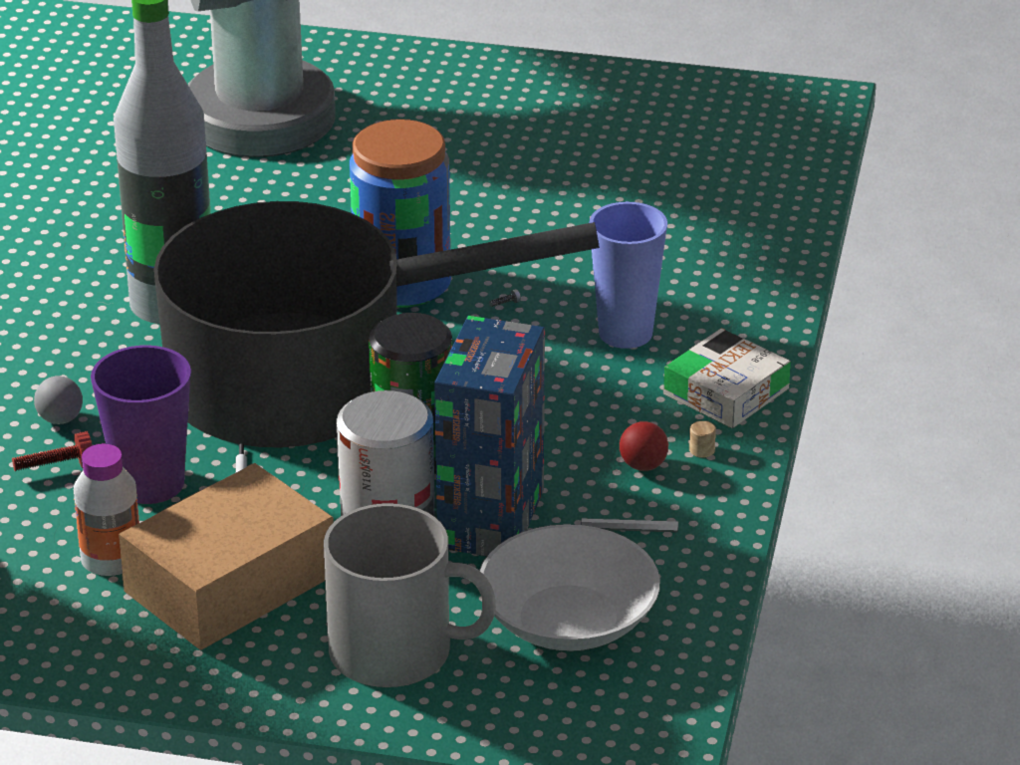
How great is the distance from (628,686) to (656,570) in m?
0.10

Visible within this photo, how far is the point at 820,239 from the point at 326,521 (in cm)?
64.4

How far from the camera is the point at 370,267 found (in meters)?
2.62

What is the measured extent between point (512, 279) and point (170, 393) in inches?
17.09

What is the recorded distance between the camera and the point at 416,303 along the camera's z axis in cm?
269.2

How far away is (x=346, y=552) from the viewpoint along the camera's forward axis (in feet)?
7.58

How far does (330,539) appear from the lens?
227.8 cm

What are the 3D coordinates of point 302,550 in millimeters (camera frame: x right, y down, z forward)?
(-158, 128, 2354)

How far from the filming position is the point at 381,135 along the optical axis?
8.703 feet

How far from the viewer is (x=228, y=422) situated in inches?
99.45

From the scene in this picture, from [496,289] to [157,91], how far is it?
0.36 meters

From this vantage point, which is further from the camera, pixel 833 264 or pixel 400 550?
pixel 833 264

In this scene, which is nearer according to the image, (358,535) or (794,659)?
(358,535)

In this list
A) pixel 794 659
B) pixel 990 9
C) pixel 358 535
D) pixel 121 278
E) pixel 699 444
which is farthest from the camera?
pixel 990 9

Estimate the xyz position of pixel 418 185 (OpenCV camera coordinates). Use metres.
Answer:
(-0.077, -0.167, 2.624)

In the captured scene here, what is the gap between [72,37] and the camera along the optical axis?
3.09 metres

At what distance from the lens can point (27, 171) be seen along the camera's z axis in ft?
9.46
